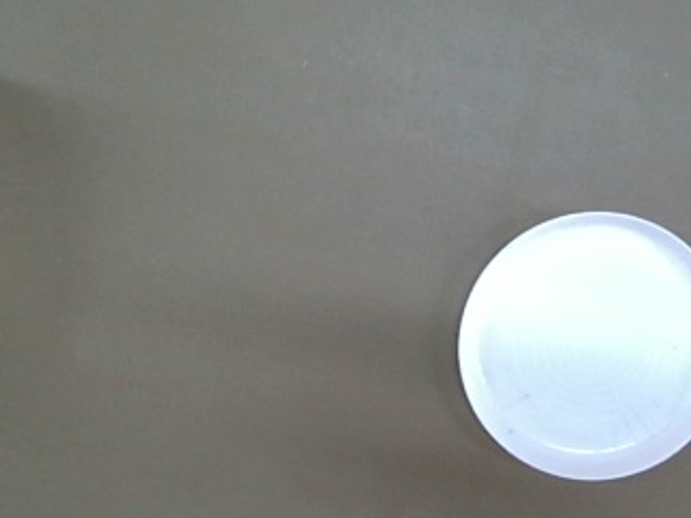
**Question:** What's the camera's distance to pixel (563, 9)?
**Answer:** 54.2 centimeters

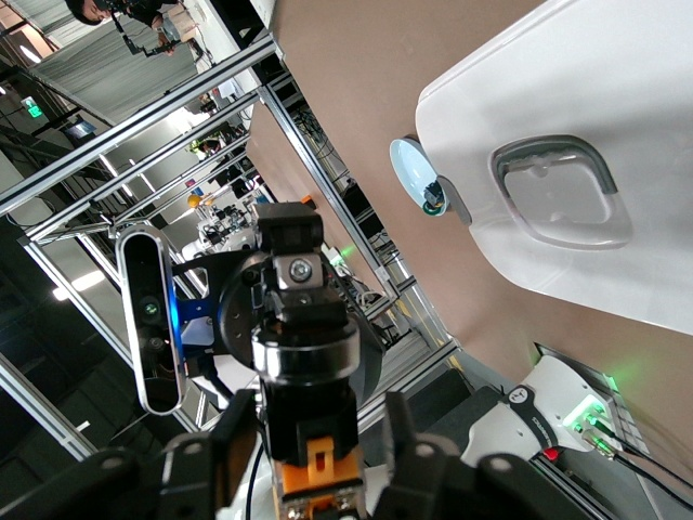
**Question:** What's the camera's distance to pixel (344, 462)?
**Answer:** 19.0 centimeters

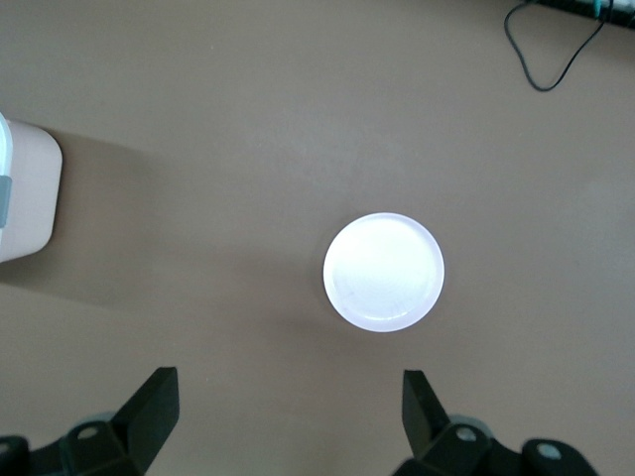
**Question:** What's the camera's distance to pixel (256, 176)?
**Answer:** 59.3 centimeters

